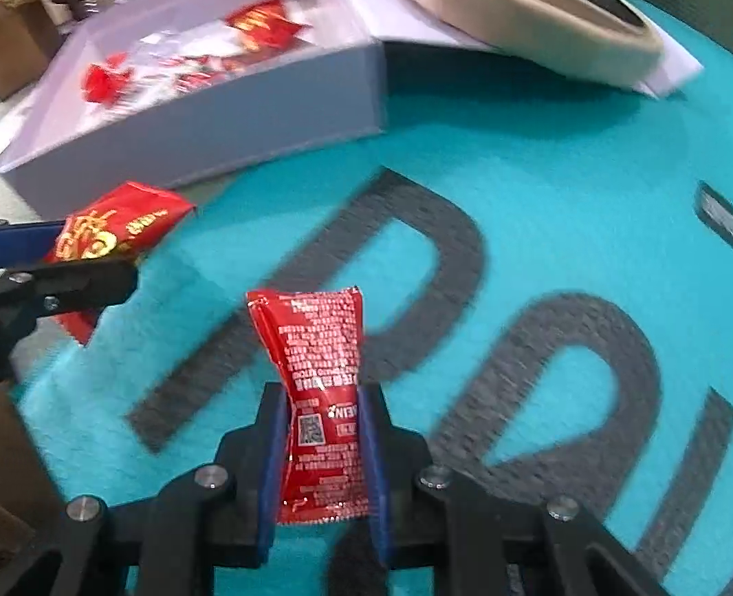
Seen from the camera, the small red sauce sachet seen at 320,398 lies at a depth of 12cm.
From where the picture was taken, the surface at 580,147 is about 21cm away.
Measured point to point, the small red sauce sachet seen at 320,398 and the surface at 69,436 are 13cm apart.
